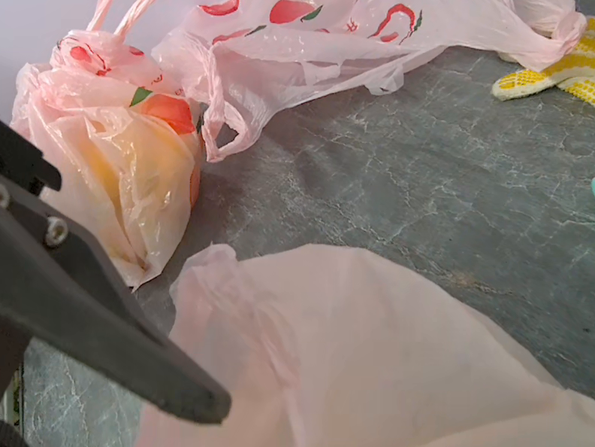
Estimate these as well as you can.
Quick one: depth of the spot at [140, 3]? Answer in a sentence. From where the picture was taken, the spot at [140, 3] is about 41.8 centimeters away.
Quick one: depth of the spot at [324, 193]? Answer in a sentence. From where the picture was taken, the spot at [324, 193] is about 45.0 centimeters away.
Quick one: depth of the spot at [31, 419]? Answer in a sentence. From where the picture was taken, the spot at [31, 419] is about 39.8 centimeters away.
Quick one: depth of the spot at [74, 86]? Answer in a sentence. From where the picture was taken, the spot at [74, 86] is about 41.8 centimeters away.
